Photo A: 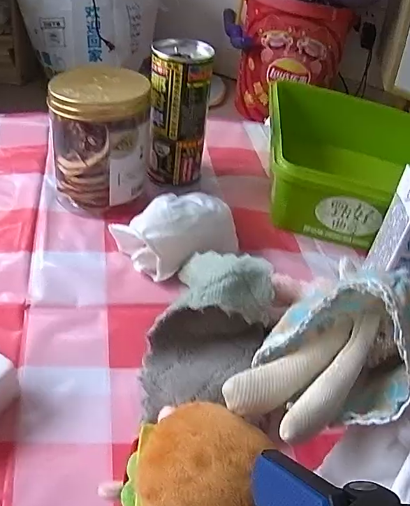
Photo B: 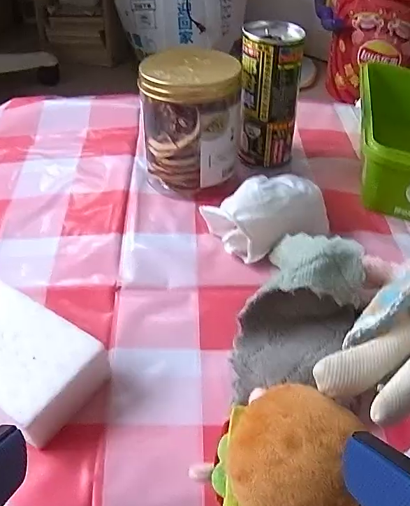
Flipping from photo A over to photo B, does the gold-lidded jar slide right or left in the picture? Right.
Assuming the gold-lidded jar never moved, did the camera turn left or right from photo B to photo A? Right.
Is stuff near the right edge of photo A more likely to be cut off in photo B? Yes.
